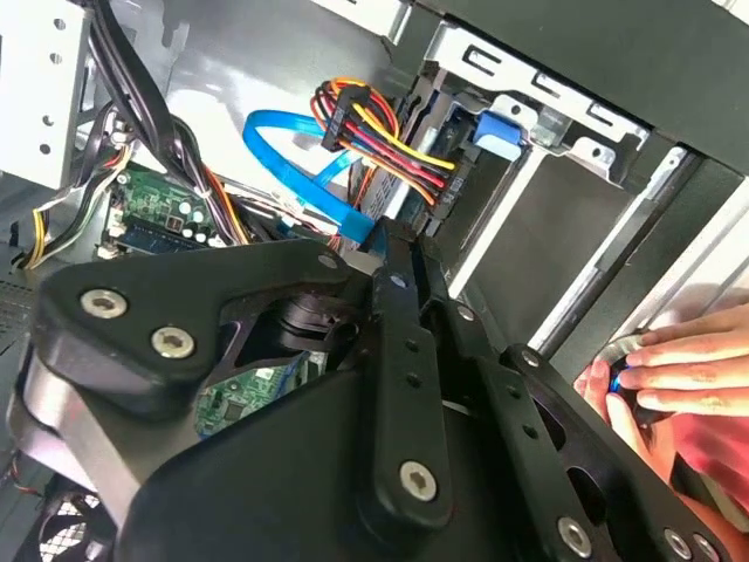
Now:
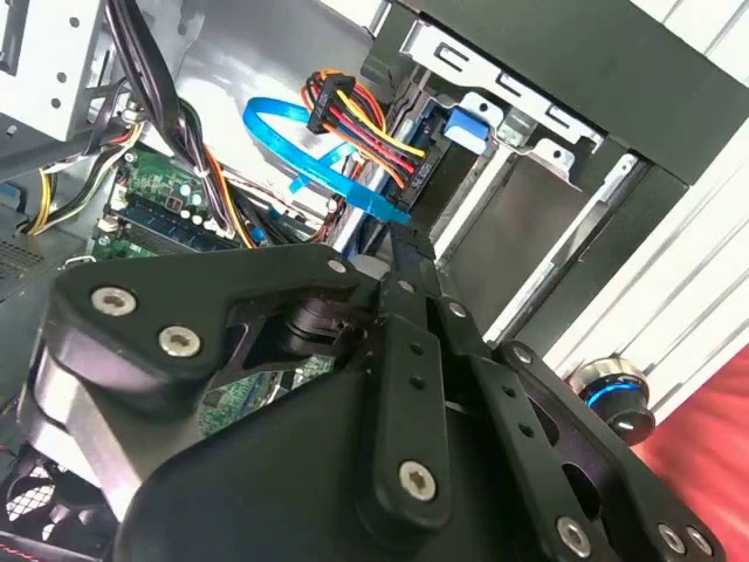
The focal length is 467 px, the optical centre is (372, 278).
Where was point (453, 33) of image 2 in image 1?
[483, 34]
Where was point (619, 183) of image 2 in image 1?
[667, 179]
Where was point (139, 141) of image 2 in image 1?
[131, 161]
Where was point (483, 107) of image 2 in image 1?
[516, 109]
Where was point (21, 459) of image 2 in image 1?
[48, 499]
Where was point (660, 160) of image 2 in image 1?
[712, 152]
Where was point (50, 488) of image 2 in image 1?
[81, 526]
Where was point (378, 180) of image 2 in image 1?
[403, 197]
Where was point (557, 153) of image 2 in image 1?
[596, 152]
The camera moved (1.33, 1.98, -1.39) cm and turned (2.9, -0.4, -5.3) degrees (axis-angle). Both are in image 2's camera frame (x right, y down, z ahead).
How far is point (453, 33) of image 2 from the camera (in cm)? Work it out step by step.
Match in image 1: (483, 34)
Lens distortion: small
Corrected for the turn = (483, 34) rotated by (-2.9, 0.4, 5.3) degrees = (504, 74)
Shift in x = 504 - 453 = 51 px
Pixels from centre = 504 - 372 = 132 px
Depth = (focal length * move right - pixels from centre * move ahead) / shift = (467 * 1.33 - 132 * (-1.39)) / 51 = (621.11 - (-183.48)) / 51 = 804.59 / 51 = 15.8 cm
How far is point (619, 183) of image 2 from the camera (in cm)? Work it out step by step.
Match in image 1: (667, 179)
Lens distortion: small
Corrected for the turn = (667, 179) rotated by (-2.9, 0.4, 5.3) degrees = (676, 231)
Shift in x = 676 - 619 = 57 px
Pixels from centre = 676 - 372 = 304 px
Depth = (focal length * move right - pixels from centre * move ahead) / shift = (467 * 1.33 - 304 * (-1.39)) / 57 = (621.11 - (-422.56)) / 57 = 1043.67 / 57 = 18.3 cm
